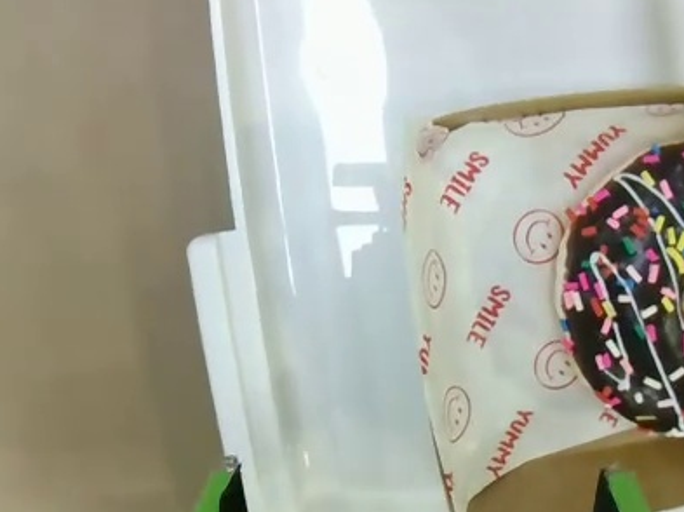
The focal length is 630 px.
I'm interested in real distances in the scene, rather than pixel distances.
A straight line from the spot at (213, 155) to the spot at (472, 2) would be 10 centimeters long.
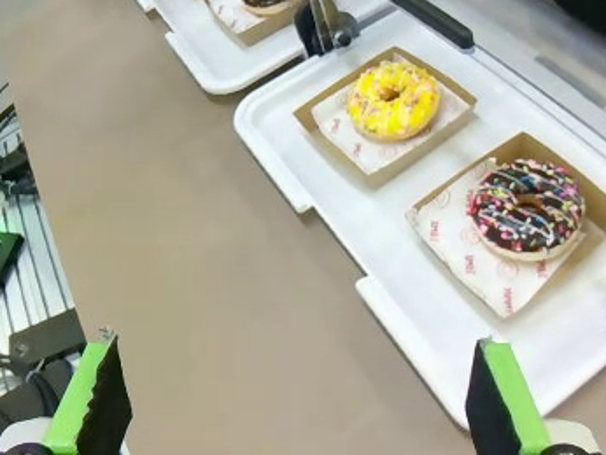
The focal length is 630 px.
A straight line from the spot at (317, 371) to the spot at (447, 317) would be 11 centimeters long.
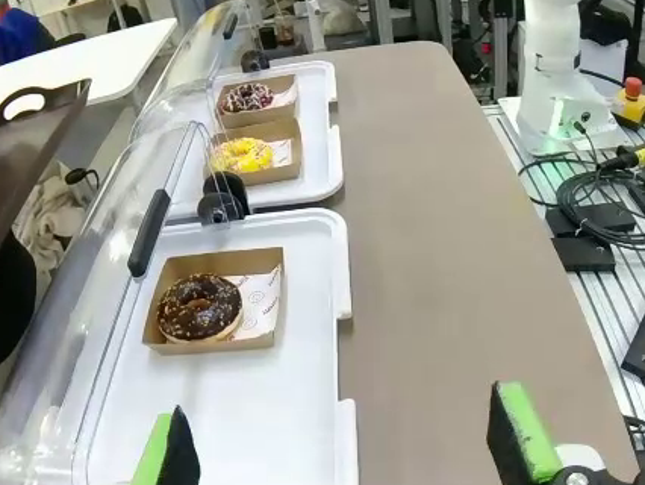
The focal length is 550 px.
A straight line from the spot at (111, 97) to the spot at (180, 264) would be 78 centimeters long.
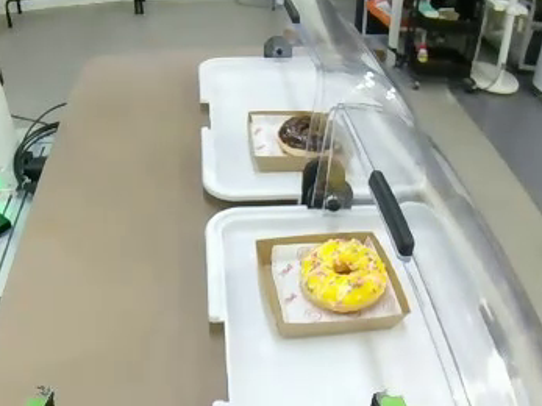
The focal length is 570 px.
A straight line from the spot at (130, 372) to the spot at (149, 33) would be 335 centimeters long.
